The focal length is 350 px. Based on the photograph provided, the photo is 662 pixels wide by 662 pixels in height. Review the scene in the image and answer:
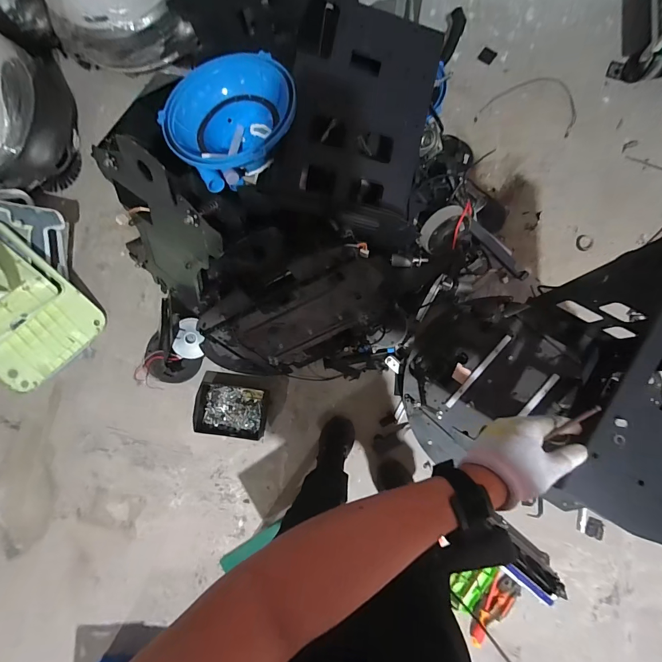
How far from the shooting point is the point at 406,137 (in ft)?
2.714

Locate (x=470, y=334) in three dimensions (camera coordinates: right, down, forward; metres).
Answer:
(0.452, 0.012, 1.134)

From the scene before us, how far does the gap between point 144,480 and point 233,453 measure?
338 millimetres

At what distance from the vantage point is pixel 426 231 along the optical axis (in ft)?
3.233

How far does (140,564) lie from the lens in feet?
4.094

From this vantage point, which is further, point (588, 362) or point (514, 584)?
point (514, 584)

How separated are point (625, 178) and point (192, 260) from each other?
4.761 ft

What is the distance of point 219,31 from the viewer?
4.197 feet

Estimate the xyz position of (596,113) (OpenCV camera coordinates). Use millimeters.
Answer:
(951, -780, 1253)

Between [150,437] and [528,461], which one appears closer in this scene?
[528,461]

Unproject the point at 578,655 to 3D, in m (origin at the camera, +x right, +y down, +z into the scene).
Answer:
(0.748, 0.981, 1.056)

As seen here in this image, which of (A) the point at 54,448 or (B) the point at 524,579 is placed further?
(A) the point at 54,448

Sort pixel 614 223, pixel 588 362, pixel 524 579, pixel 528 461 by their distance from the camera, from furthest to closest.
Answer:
pixel 614 223 > pixel 524 579 > pixel 588 362 > pixel 528 461

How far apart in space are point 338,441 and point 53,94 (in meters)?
1.806

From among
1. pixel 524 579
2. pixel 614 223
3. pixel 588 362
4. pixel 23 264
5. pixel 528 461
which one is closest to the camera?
pixel 528 461

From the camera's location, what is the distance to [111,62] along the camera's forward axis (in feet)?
4.785

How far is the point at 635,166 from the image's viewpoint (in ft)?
3.932

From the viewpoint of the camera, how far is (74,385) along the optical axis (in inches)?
53.04

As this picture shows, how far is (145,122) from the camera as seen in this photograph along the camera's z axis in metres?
1.093

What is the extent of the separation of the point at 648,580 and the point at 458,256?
1170 mm

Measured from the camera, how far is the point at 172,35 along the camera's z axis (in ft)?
4.502

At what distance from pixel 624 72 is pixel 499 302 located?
0.994 m

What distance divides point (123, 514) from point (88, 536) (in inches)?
9.81
